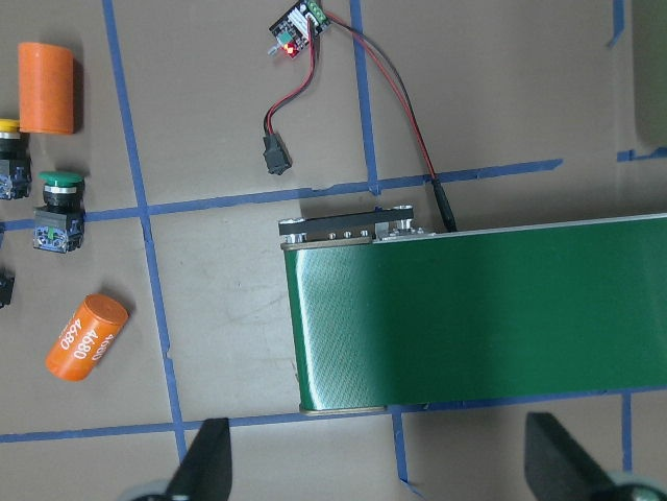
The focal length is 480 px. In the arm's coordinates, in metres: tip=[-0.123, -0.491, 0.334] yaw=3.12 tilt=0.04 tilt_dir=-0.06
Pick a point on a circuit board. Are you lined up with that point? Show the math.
Circuit board: at (290, 28)
Going straight down, the gripper lands at: (365, 283)
Gap right in the image ≈ -0.067 m
Gap up in the image ≈ 0.238 m
Image right, in the arm's axes = (cos(yaw), sin(yaw)) = (cos(3.12), sin(3.12)) = (-1.000, 0.022)
Image up, in the arm's axes = (-sin(yaw), cos(yaw)) = (-0.022, -1.000)
Move = gap right × image right + gap up × image up = -0.067 × (-1.000, 0.022) + 0.238 × (-0.022, -1.000) = (0.062, -0.239) m
New position = tip + move = (-0.123, -0.491) + (0.062, -0.239) = (-0.061, -0.730) m
Distance to move = √(0.062² + (-0.239)²) = 0.247 m
Lined up (within 0.02 m)? 0.247 ≥ 0.02, so no
